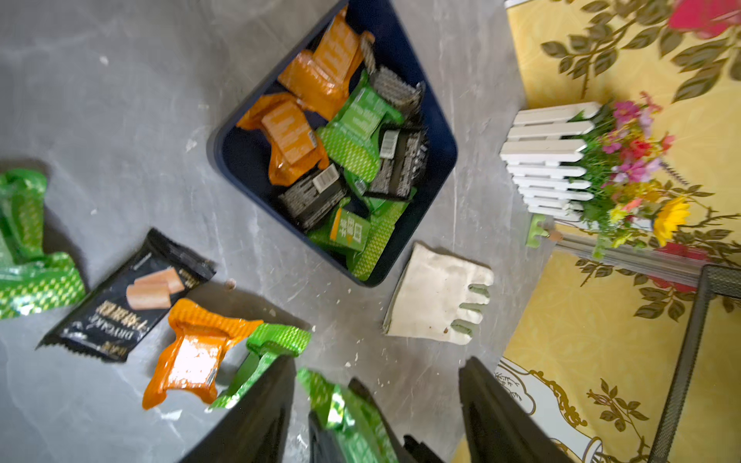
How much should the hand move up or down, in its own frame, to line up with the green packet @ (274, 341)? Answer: 12.3 centimetres down.
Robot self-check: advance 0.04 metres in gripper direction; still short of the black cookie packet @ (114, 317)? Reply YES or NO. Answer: YES.
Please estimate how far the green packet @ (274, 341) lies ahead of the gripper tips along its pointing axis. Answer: About 11.6 centimetres.
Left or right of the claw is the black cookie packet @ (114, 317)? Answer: Left.
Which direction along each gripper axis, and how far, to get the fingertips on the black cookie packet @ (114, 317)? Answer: 17.7 centimetres to the left, 4.5 centimetres down, 6.9 centimetres forward.
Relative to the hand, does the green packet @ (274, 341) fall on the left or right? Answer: Left.
